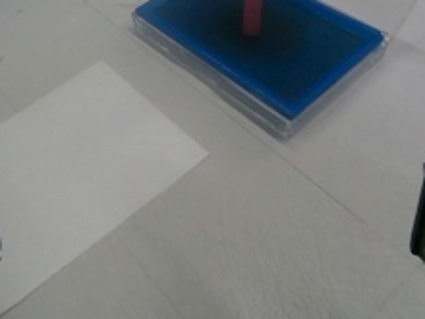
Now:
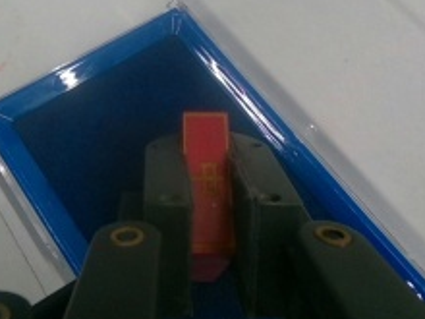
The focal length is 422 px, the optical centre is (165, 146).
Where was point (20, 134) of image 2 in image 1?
[157, 14]
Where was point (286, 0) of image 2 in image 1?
out of view
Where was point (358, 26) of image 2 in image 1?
out of view
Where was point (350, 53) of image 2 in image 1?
out of view
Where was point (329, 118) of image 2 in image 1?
out of view
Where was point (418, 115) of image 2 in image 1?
out of view
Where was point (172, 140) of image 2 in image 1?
out of view
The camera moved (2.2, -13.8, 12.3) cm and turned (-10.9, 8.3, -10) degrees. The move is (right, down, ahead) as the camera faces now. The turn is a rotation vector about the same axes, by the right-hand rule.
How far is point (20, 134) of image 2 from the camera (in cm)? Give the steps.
Match in image 1: (157, 14)
Lens distortion: small
Without the rotation = (157, 14) rotated by (10.9, -8.3, 10) degrees = (125, -87)
Shift in y = -87 - 134 = -221 px
Pixels from centre = -87 - 146 = -233 px
Depth = (focal length * move down - pixels from centre * move ahead) / shift = (422 * (-13.8) - (-233) * 12.3) / (-221) = (-5823.6 - (-2865.9)) / (-221) = -2957.7 / (-221) = 13.4 cm
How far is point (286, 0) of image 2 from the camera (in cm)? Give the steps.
Match in image 1: out of view, so can't triangulate
Depth ≈ 18.5 cm
